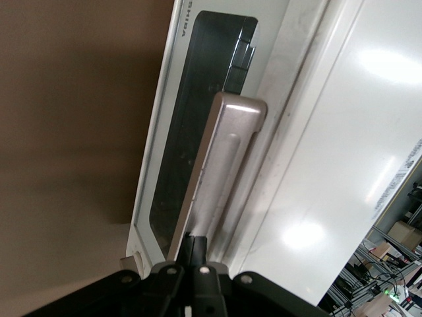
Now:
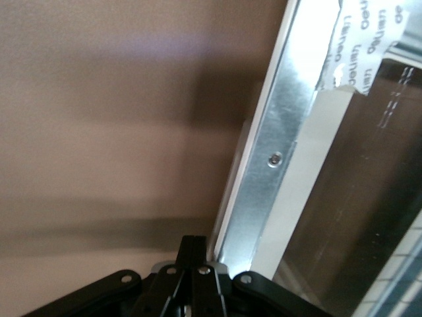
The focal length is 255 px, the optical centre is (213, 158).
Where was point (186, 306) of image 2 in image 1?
on the gripper
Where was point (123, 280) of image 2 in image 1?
on the gripper
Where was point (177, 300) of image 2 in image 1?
on the gripper
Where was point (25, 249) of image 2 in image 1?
out of view
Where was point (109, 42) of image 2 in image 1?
out of view
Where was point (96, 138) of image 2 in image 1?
out of view
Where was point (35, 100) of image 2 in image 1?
out of view
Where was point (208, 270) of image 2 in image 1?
on the gripper
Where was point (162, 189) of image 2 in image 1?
out of view
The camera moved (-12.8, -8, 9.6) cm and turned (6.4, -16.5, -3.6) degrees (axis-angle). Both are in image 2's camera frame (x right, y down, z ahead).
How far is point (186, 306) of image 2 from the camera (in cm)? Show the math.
Same point in image 1: it moves with the camera, so can't triangulate
Estimated depth ~ 11.2 cm
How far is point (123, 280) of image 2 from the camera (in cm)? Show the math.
Same point in image 1: it moves with the camera, so can't triangulate
Estimated depth ~ 10.0 cm
